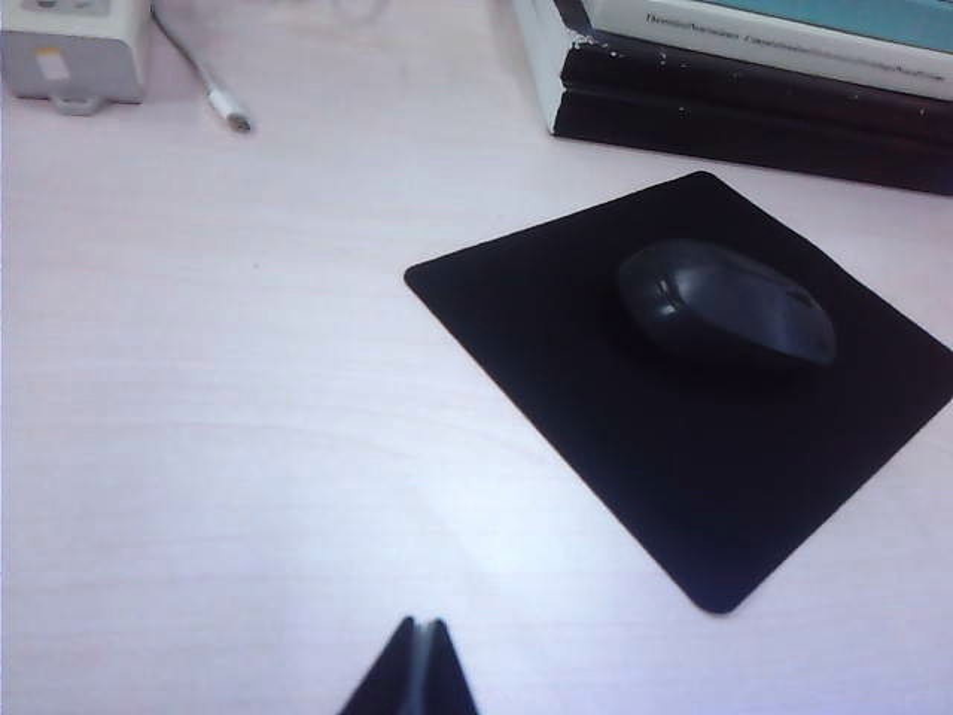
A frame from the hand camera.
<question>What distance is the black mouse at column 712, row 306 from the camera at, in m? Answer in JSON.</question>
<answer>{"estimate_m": 0.264}</answer>
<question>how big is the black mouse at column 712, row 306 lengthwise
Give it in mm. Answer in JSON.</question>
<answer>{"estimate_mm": 96}</answer>
